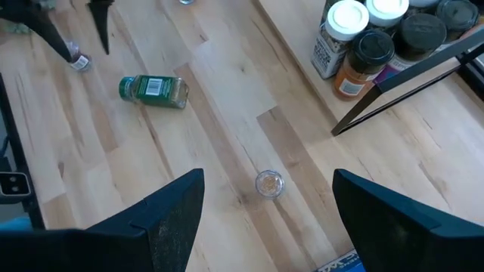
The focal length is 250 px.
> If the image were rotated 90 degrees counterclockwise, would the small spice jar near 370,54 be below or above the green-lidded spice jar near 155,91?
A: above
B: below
A: above
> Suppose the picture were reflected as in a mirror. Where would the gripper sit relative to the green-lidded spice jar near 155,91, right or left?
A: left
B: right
A: left
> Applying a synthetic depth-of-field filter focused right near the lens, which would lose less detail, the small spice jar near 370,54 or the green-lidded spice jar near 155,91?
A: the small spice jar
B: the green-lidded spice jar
A: the small spice jar
